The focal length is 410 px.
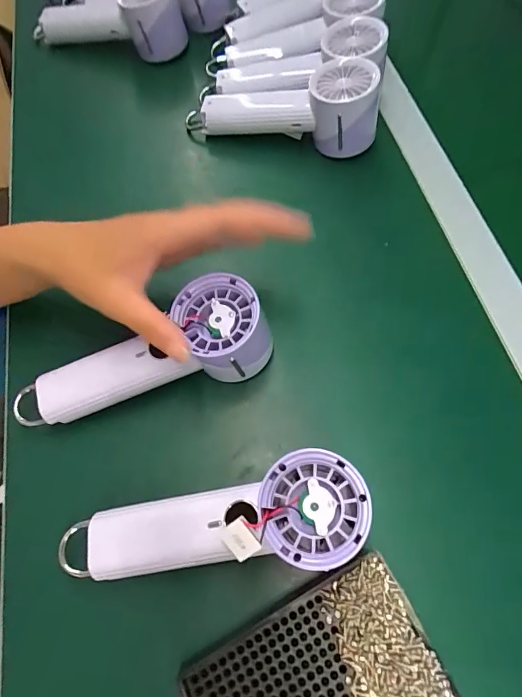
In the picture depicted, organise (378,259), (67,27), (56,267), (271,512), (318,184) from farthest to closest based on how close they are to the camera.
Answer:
(67,27) → (318,184) → (378,259) → (56,267) → (271,512)

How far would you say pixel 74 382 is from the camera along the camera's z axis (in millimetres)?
301

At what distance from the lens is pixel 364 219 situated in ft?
1.302

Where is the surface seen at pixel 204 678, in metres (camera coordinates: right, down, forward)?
(-0.033, 0.193, 0.241)

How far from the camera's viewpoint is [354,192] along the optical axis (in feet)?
1.335

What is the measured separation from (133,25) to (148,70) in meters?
0.044

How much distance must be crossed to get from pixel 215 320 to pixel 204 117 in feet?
0.872

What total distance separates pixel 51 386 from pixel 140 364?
0.223ft

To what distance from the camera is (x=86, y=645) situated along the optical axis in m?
0.288

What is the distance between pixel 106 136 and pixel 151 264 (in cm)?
30.5

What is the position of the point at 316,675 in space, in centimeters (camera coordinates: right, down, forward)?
(3.2, 18.9, 23.8)

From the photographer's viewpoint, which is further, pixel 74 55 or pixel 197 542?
pixel 74 55

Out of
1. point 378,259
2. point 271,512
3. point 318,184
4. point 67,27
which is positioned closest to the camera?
point 271,512

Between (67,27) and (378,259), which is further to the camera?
(67,27)

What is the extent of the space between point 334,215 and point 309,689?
0.378m

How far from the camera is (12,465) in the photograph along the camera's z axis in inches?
12.02

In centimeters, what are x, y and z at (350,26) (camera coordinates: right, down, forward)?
(8.9, -32.0, 40.8)

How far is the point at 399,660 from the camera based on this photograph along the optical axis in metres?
0.233

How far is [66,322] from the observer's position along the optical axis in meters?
0.392

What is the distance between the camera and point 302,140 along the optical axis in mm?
420

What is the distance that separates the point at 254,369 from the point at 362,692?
8.02 inches

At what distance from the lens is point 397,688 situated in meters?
0.228

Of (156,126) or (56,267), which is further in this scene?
(156,126)
